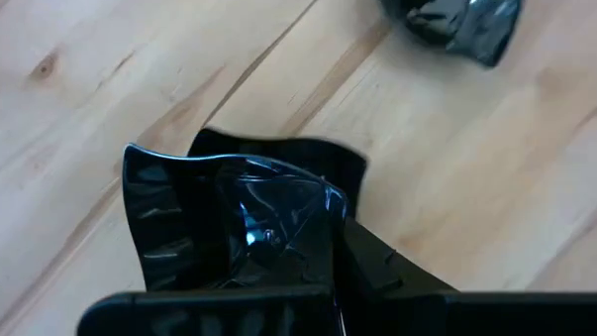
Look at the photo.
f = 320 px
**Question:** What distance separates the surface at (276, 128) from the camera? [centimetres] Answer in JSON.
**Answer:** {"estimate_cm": 18.7}

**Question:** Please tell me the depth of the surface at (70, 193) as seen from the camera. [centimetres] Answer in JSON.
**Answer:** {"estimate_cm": 18.0}

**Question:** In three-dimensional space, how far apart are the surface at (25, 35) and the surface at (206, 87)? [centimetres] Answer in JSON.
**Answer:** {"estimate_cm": 9.8}

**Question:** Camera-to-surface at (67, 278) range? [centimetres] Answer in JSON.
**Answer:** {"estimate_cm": 18.3}

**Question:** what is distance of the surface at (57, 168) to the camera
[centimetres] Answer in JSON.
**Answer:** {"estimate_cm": 17.9}

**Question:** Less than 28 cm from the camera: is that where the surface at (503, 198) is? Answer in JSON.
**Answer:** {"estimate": true}

